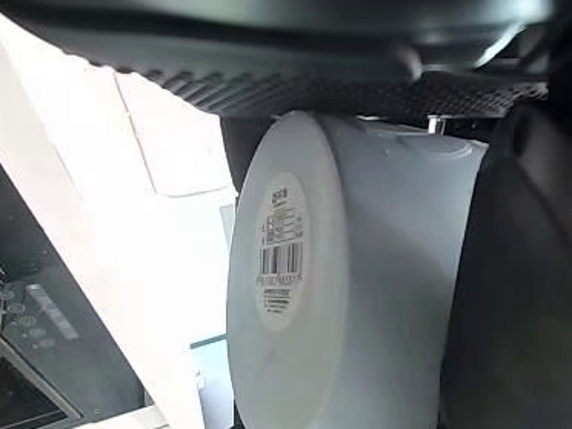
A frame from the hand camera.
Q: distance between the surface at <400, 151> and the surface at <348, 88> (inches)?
0.5 in.
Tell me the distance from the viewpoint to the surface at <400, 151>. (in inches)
3.0 in.
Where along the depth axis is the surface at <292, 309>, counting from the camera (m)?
0.074 m.
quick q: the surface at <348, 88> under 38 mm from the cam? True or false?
False.
